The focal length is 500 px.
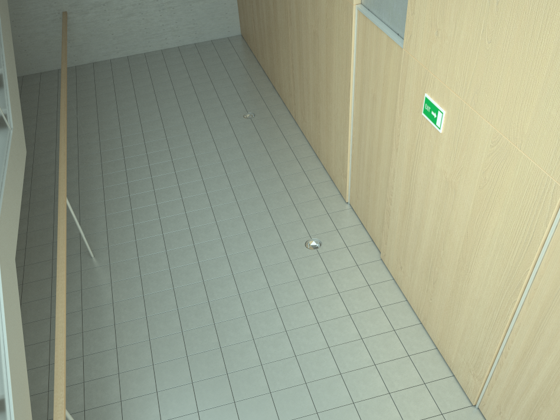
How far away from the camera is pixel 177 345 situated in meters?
4.64

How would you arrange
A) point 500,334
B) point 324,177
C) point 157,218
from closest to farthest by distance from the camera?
1. point 500,334
2. point 157,218
3. point 324,177

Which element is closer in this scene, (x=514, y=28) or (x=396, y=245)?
(x=514, y=28)

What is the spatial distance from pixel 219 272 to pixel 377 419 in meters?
2.40

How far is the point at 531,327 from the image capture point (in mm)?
3079

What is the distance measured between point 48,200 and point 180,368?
11.7ft

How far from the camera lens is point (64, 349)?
11.7 feet

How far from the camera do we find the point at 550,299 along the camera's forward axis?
9.48 feet

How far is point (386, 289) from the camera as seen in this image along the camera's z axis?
198 inches

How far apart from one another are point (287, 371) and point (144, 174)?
392 cm

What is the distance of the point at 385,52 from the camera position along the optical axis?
4676 millimetres

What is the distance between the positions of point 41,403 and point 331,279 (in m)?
3.03

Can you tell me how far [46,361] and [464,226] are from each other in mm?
3875

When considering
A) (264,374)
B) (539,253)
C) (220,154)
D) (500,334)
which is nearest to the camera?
(539,253)

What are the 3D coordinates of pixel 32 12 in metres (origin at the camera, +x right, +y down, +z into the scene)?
(-4.25, -3.23, 9.85)

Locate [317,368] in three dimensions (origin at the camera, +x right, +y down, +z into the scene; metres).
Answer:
(0.34, 1.38, 4.29)

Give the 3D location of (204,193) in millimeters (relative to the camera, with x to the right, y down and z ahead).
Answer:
(-962, -186, 6687)

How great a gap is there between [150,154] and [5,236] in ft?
13.5

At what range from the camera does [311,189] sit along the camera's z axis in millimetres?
6589

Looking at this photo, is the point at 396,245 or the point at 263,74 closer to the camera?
the point at 396,245

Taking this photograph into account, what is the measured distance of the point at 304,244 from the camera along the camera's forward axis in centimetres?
572

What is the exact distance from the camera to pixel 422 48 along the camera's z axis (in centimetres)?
397

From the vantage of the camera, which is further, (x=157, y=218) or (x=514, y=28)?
(x=157, y=218)
